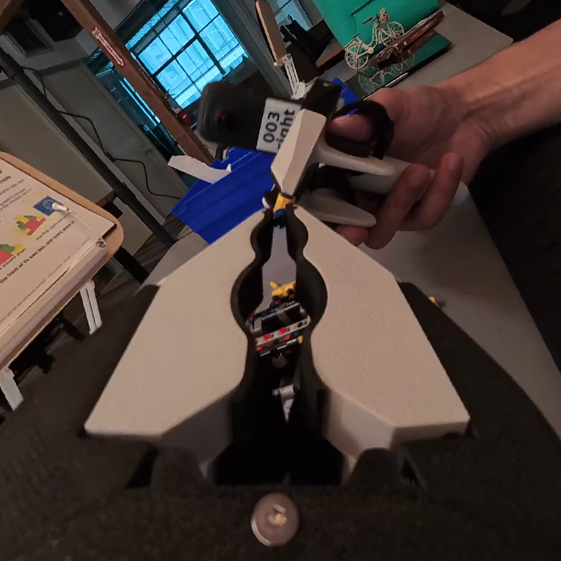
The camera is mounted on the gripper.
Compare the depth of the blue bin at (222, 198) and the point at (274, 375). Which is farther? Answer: blue bin at (222, 198)
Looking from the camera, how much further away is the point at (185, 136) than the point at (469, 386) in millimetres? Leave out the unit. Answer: 4424
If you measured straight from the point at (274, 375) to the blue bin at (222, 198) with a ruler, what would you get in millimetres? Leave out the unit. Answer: 353
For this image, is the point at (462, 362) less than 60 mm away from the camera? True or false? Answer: false
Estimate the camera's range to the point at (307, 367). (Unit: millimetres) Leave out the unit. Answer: 78
